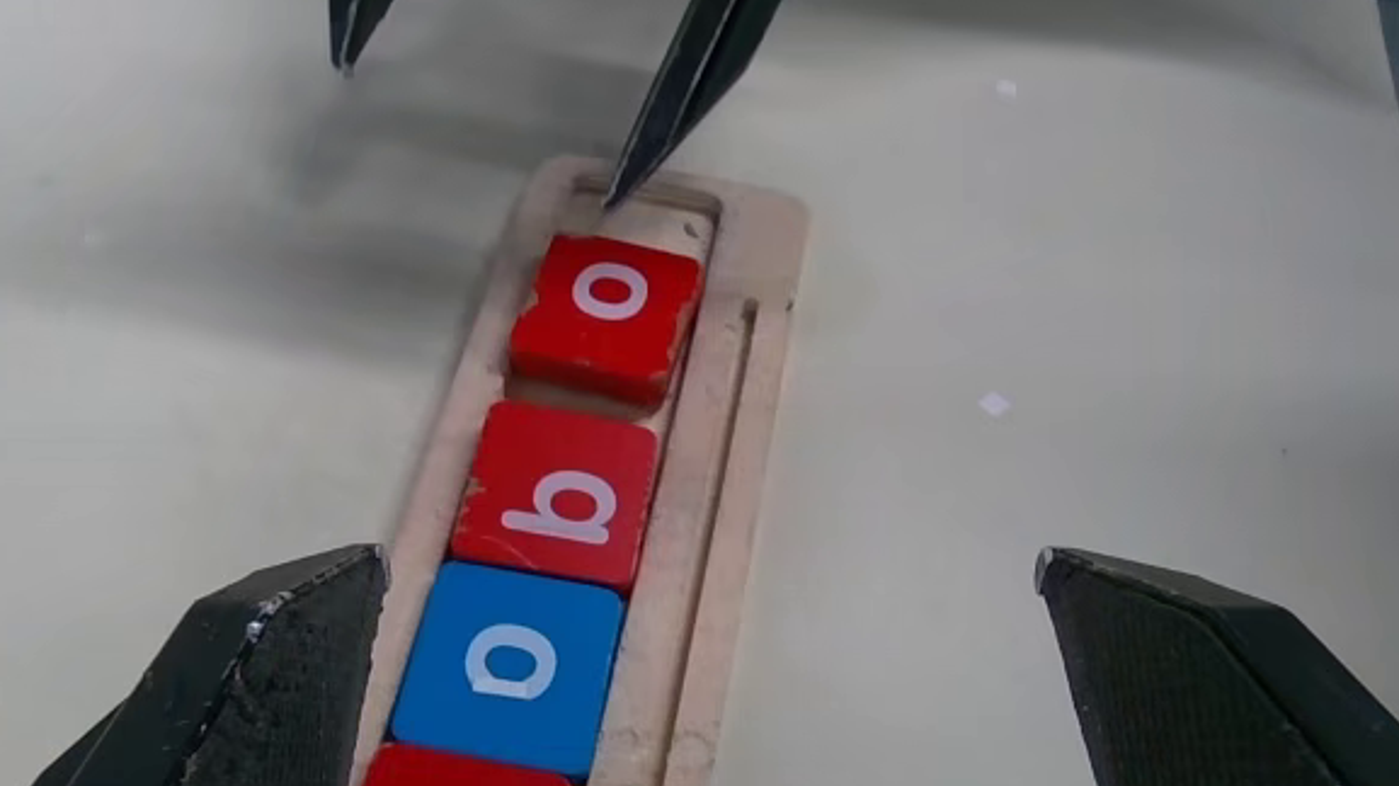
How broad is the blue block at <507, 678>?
3.1 cm or so.

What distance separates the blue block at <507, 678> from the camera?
Estimated at 14.9 cm.

